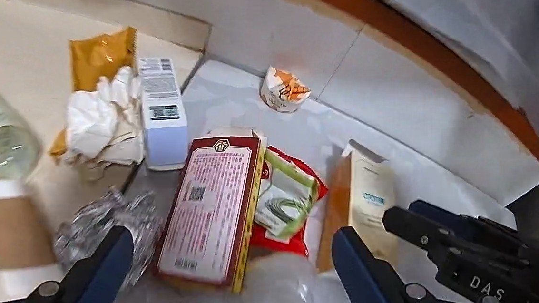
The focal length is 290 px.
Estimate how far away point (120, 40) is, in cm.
25.0
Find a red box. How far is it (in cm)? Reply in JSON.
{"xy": [214, 207], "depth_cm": 19.4}
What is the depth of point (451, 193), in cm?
32.2
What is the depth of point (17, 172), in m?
0.195
